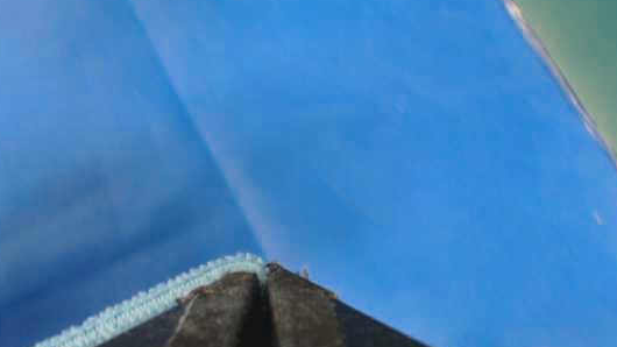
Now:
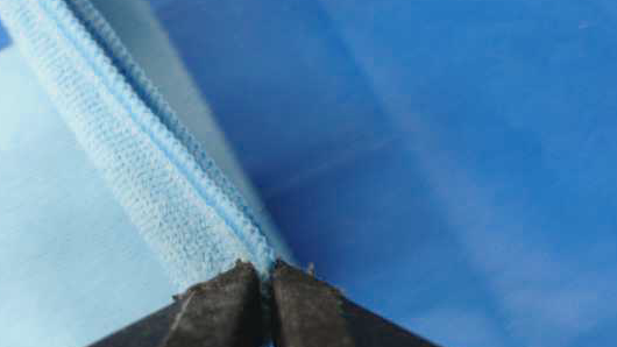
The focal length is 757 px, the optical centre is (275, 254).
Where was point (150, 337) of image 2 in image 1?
on the gripper
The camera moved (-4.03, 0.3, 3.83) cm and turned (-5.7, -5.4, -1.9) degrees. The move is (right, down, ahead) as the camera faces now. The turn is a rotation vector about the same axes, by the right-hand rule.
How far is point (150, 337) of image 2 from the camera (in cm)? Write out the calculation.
In image 1: it moves with the camera, so can't triangulate
Depth by eye ≈ 10.0 cm
